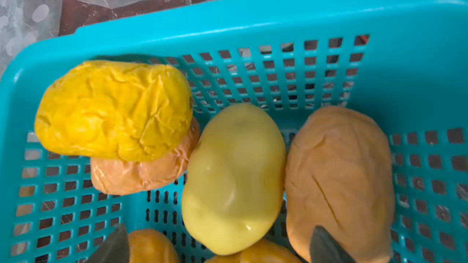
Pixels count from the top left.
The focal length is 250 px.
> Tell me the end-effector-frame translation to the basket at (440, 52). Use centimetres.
right by 8.8 centimetres / up by 6.0 centimetres / forward by 3.3 centimetres
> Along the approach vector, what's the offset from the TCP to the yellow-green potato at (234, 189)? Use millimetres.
45 millimetres
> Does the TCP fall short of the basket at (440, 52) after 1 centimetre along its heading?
yes
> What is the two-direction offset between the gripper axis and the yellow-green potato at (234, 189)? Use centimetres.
right by 0.9 centimetres / down by 2.1 centimetres
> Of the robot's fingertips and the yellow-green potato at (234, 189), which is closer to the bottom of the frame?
the robot's fingertips
